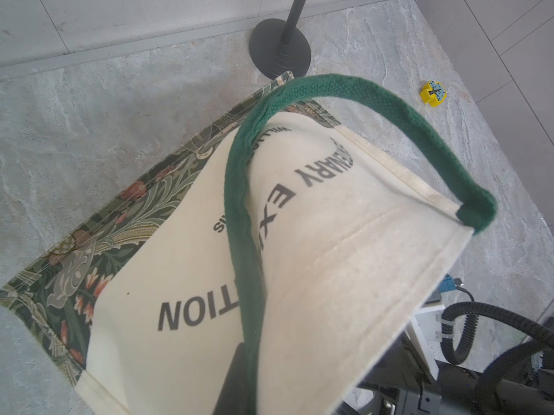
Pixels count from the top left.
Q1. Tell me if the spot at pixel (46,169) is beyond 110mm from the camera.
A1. Yes.

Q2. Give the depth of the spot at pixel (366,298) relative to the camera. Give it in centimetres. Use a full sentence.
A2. Seen from the camera, the spot at pixel (366,298) lies at a depth of 6.5cm.

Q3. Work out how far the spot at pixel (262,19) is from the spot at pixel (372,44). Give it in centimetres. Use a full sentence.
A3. A straight line from the spot at pixel (262,19) to the spot at pixel (372,44) would be 24.5cm long.

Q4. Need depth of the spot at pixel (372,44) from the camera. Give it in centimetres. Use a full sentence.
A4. In camera coordinates, the spot at pixel (372,44) has a depth of 52.7cm.

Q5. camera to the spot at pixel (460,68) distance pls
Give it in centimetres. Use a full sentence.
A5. Looking through the camera, the spot at pixel (460,68) is about 66.9cm away.

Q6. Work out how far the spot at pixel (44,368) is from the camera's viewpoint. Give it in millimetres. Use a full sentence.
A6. The distance between the lens and the spot at pixel (44,368) is 215mm.

